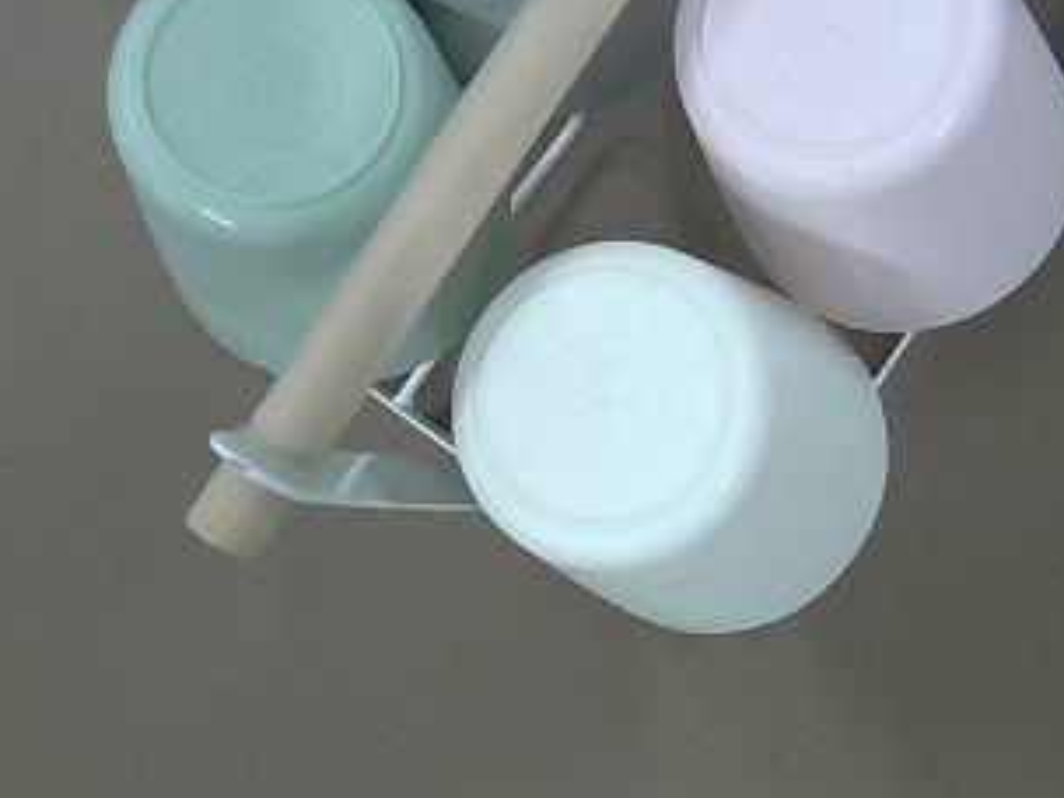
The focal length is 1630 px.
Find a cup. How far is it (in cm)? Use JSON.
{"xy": [673, 435], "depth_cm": 26.9}
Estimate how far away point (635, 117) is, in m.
0.436
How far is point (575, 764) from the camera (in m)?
0.437
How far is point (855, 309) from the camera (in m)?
0.337
